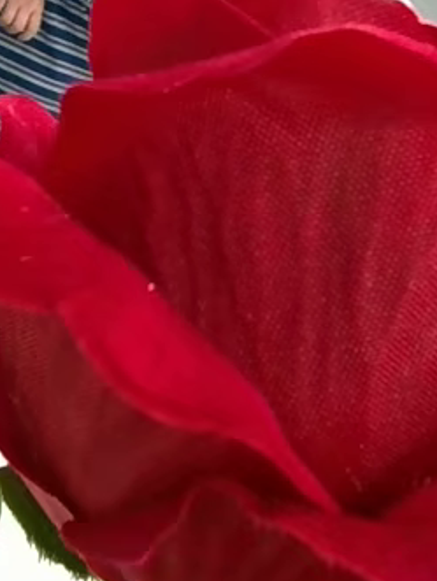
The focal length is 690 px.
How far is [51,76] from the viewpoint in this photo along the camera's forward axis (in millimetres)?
1283

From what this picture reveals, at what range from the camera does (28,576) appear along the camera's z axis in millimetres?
706

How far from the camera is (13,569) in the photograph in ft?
2.279

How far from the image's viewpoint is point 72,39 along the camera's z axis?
1258mm

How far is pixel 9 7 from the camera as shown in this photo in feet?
3.955

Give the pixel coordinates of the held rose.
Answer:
[292,306]
